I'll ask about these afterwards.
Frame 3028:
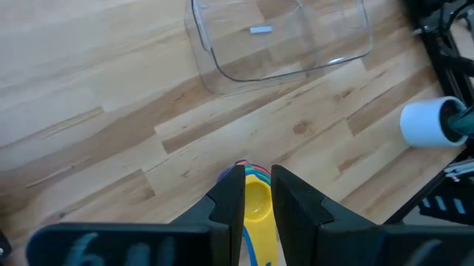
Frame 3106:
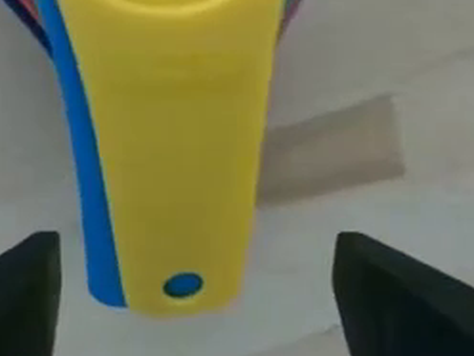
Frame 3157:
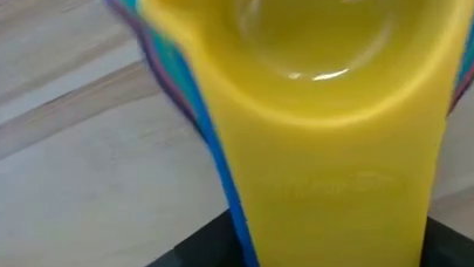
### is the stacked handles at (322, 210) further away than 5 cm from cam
Yes.

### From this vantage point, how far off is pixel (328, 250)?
Around 7.7 cm.

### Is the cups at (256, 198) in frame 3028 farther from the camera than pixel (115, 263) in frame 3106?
Yes.

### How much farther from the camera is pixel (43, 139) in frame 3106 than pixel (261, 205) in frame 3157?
11.8 cm.

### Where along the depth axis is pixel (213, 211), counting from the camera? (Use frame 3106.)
Around 14.2 cm.

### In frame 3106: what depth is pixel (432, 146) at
Around 23.0 cm.

